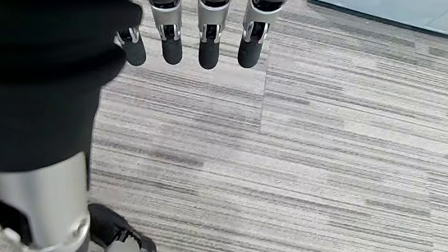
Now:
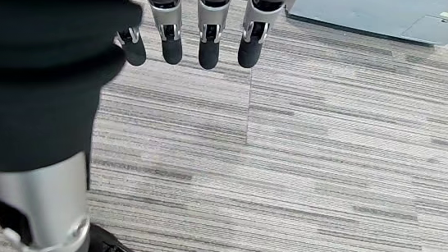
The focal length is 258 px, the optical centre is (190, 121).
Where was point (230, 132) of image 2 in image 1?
[244, 120]
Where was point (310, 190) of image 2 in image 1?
[323, 181]
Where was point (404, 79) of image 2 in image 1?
[425, 72]
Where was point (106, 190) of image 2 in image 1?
[116, 173]
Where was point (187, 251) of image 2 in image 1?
[196, 237]
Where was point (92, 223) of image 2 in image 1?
[102, 206]
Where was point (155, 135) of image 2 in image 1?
[167, 120]
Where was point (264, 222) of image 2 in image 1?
[275, 211]
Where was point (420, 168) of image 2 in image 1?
[436, 164]
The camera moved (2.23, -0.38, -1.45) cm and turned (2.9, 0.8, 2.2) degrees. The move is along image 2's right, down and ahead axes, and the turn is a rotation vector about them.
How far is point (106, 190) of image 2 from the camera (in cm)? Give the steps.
Match in image 1: (116, 173)
Lens distortion: small
Without the rotation = (116, 173) rotated by (-2.9, -0.8, -2.2) degrees = (114, 190)
Disparity in x = 114 - 106 = 8 px, too small to triangulate
Depth ≈ 57.8 cm
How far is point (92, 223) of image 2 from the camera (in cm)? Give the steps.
Match in image 1: (102, 206)
Lens distortion: small
Without the rotation = (102, 206) rotated by (-2.9, -0.8, -2.2) degrees = (100, 225)
Disparity in x = 100 - 92 = 8 px, too small to triangulate
Depth ≈ 54.9 cm
